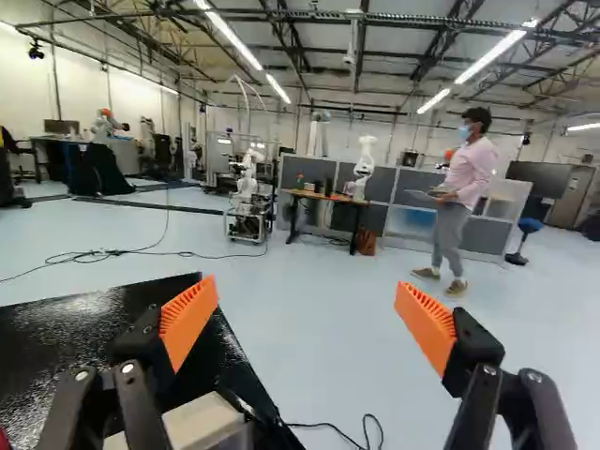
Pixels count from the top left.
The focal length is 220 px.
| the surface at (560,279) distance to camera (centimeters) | 287.2 |
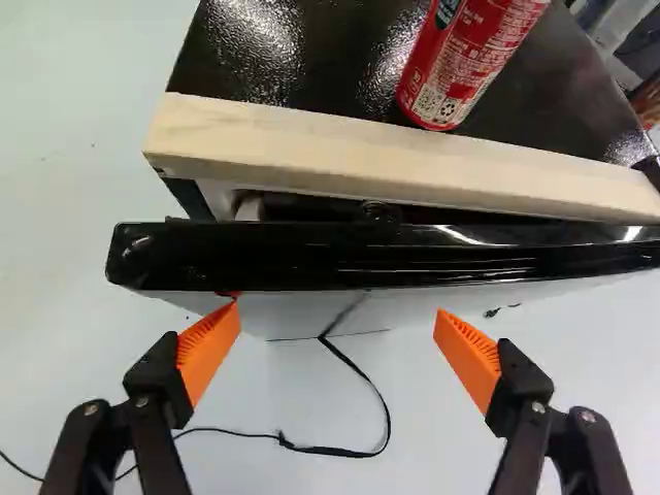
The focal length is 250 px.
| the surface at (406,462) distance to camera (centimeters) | 80.9 |
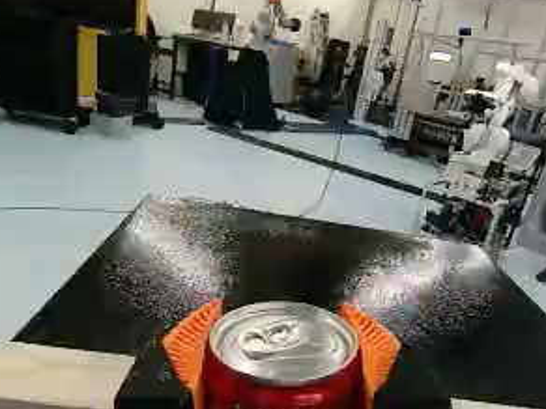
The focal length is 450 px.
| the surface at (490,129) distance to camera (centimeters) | 266.2 |
